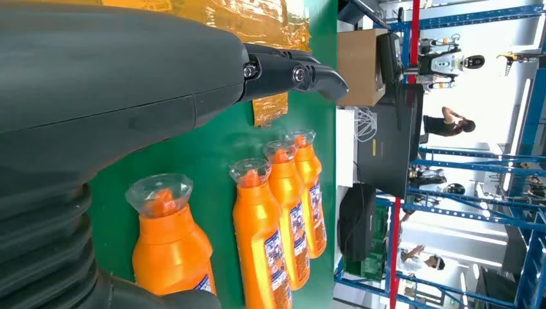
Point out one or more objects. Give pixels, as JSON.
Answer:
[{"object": "cap", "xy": [160, 194]}]

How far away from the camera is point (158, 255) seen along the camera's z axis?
0.27m

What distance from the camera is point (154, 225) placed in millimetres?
263

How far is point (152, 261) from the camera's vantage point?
265 mm

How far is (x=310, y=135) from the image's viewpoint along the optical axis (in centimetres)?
54.8

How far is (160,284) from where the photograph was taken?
0.26 meters

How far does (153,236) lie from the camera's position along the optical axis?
0.27 m
